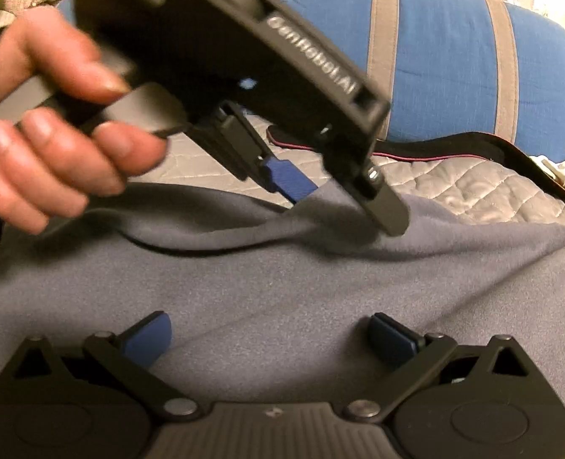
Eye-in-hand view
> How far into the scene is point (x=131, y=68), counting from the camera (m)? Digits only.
0.082
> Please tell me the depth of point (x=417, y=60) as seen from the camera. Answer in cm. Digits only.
41.6
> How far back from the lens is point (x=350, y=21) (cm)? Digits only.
42.9
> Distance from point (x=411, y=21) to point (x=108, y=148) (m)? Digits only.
0.526
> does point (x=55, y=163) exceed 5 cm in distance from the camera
Yes
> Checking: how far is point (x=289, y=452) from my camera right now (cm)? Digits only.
4.2
